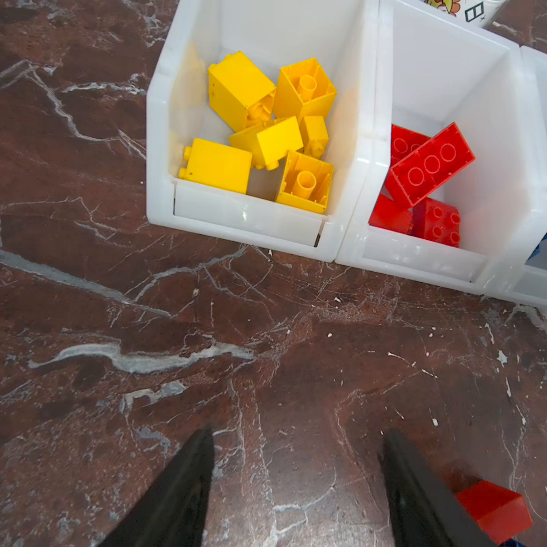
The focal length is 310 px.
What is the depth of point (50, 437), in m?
0.167
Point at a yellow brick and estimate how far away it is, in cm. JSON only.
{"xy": [306, 179], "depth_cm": 20.5}
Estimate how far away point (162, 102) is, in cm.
15.2
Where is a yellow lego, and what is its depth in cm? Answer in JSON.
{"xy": [239, 86], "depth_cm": 21.9}
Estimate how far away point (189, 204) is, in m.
0.182
